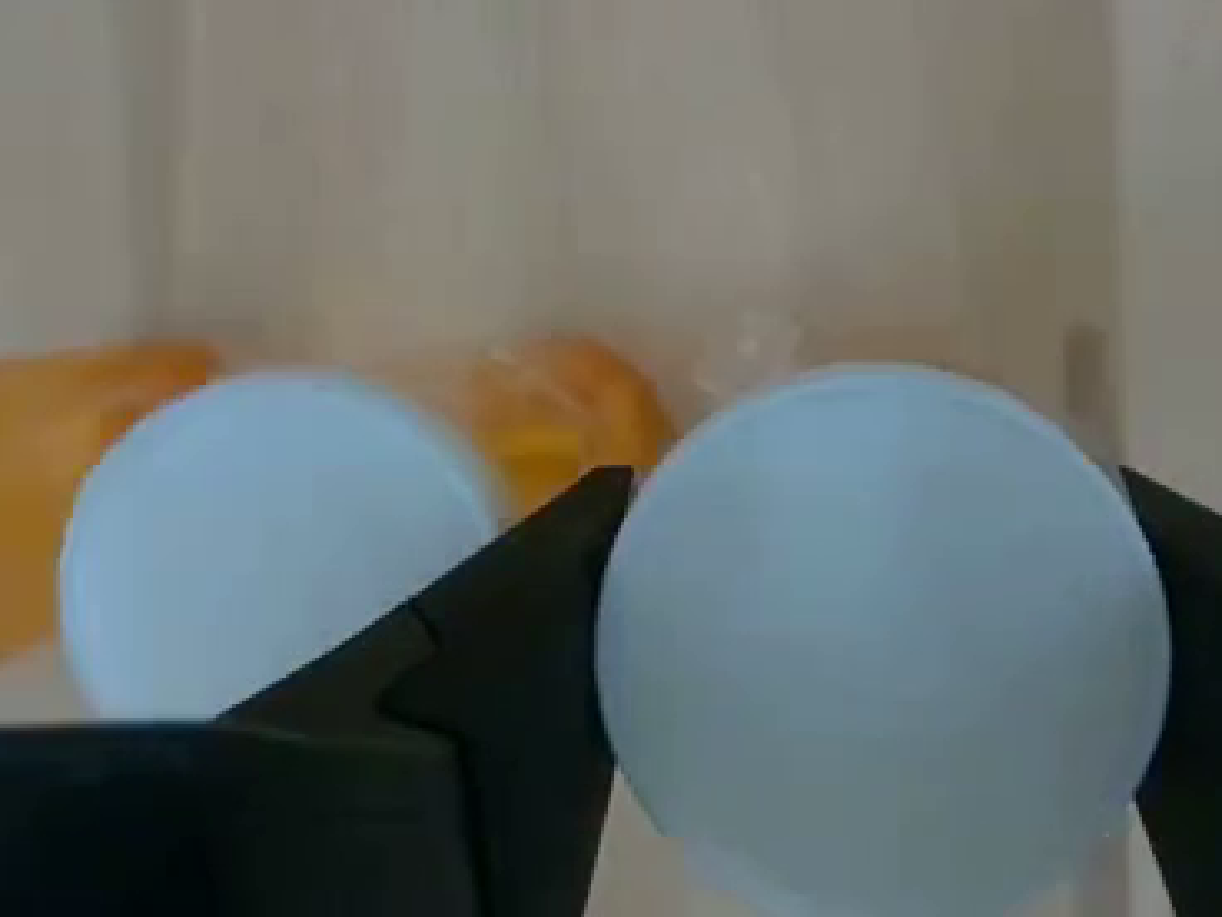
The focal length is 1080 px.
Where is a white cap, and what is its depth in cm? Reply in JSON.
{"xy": [283, 503], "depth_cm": 10.5}
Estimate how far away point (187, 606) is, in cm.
10.4
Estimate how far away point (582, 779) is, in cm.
8.6
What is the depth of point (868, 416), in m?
0.09
